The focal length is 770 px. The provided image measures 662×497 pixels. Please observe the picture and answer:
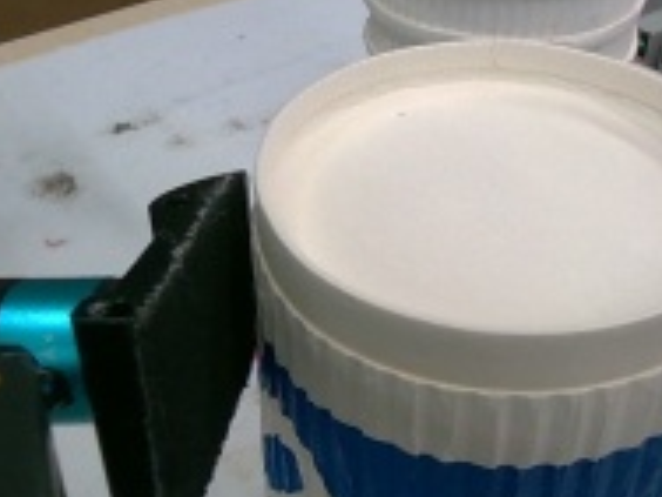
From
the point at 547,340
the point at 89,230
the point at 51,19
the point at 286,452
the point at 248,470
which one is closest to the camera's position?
the point at 547,340

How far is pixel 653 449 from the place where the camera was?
0.255 ft

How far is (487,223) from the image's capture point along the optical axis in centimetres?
8.5

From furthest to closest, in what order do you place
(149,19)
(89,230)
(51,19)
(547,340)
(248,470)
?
1. (51,19)
2. (149,19)
3. (89,230)
4. (248,470)
5. (547,340)

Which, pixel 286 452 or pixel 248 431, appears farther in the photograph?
pixel 248 431

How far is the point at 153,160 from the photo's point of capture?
0.472 metres

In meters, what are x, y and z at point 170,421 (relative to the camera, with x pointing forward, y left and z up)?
(0.081, 0.016, -0.018)

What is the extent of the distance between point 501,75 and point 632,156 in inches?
0.97

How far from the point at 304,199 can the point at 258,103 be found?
43.9 cm

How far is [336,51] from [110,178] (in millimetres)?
202

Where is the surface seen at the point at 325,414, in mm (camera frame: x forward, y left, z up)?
(83, 0, -18)

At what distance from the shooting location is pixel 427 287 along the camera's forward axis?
0.078 meters

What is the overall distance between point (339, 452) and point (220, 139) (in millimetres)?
418

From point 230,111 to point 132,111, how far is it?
64 mm

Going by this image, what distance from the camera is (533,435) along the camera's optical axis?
73mm

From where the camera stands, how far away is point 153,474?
0.078 m

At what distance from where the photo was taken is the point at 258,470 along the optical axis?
0.293 meters

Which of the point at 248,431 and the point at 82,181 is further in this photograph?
the point at 82,181

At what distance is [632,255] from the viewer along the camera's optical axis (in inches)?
3.14

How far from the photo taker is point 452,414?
0.242 ft

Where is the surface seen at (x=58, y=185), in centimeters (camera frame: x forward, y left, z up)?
(45.8, 15.3, 3.6)

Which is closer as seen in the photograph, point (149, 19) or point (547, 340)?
point (547, 340)

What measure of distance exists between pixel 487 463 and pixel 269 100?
0.464 meters
